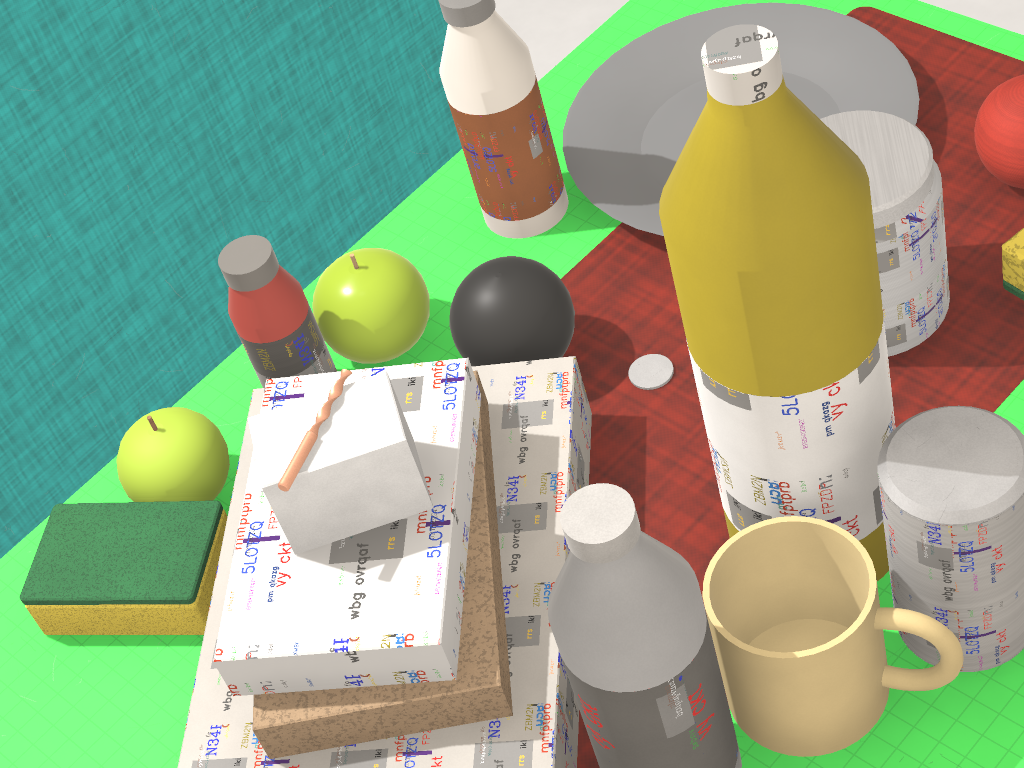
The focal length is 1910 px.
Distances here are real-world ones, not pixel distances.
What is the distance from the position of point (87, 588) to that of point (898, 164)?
0.473 metres

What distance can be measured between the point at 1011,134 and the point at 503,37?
0.286 m

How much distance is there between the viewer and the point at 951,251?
1.074m

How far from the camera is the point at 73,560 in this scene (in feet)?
3.326

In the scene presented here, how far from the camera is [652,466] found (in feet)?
3.336

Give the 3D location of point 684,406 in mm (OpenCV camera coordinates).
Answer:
(94, 12, 1040)

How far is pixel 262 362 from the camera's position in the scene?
105.7 centimetres

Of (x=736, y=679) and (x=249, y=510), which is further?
(x=249, y=510)

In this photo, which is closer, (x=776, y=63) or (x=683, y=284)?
(x=776, y=63)

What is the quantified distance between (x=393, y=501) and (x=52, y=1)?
0.600m

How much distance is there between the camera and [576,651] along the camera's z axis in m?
0.779

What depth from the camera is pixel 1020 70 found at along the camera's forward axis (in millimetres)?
1161

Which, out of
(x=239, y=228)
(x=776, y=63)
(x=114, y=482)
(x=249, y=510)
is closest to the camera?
(x=776, y=63)

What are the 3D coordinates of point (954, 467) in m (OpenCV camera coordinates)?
(0.191, 0.036, 0.822)

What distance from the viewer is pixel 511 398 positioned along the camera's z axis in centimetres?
100.4

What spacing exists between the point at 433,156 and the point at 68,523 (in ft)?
2.355

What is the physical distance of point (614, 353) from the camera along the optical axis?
107.8 cm
